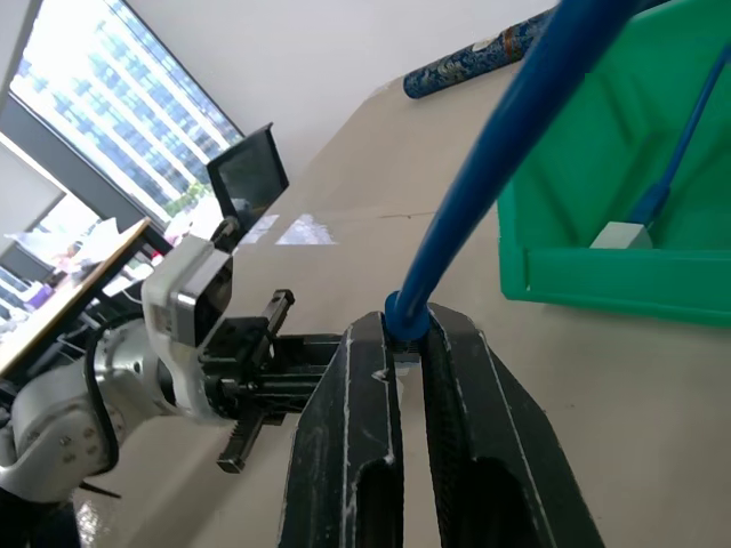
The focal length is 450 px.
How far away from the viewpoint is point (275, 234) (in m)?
0.63

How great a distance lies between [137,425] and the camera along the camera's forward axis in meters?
0.28

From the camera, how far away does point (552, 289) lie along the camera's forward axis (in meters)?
0.22

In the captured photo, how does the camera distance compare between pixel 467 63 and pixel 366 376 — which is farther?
pixel 467 63

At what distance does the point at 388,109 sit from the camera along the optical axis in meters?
0.71

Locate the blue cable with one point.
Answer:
(504, 148)

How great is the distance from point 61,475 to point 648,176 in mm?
375

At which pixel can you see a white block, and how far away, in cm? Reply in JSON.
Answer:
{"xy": [624, 235], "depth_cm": 21.8}

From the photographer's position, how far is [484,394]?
66 mm

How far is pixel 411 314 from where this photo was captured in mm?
80

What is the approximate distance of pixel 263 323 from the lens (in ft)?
0.84

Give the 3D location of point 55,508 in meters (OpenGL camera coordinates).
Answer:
(-0.178, -0.136, -0.257)

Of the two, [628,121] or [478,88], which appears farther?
[478,88]

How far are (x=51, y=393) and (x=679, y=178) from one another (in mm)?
369

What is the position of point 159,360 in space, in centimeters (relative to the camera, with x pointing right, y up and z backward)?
(-11.7, -4.9, -25.7)

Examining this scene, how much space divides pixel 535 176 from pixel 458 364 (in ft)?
0.60

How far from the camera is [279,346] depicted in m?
0.26

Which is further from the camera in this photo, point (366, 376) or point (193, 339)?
point (193, 339)
